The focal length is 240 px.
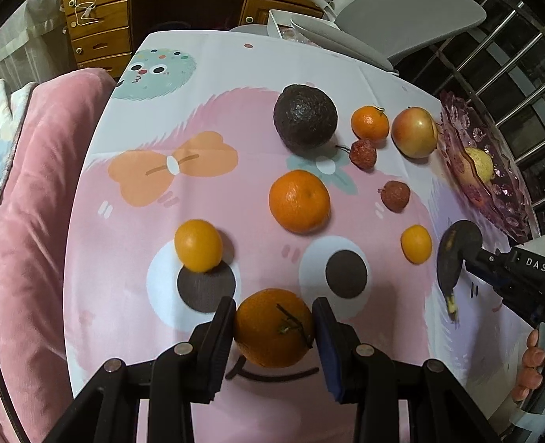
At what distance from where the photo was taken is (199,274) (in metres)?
0.162

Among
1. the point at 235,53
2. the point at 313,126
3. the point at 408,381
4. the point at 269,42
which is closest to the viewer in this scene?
the point at 408,381

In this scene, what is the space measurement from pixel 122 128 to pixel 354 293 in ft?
0.853

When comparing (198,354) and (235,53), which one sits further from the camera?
(235,53)

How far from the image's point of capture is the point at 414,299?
0.660ft

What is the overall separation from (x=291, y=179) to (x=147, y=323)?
144 millimetres

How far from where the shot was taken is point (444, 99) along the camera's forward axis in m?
0.263

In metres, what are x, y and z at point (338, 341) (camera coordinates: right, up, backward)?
(0.025, -0.044, -0.080)

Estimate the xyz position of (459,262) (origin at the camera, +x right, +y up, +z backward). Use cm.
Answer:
(20.6, -3.9, -20.5)

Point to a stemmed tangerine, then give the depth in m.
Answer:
[274,327], 0.098 m

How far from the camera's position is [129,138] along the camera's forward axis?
187 millimetres

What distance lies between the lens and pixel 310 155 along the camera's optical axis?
0.744ft

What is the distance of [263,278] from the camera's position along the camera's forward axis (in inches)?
6.82

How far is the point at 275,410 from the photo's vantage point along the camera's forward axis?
0.453 feet

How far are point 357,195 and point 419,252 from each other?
8.2cm

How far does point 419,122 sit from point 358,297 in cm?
20.8

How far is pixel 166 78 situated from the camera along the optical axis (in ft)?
0.734

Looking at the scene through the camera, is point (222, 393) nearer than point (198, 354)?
No
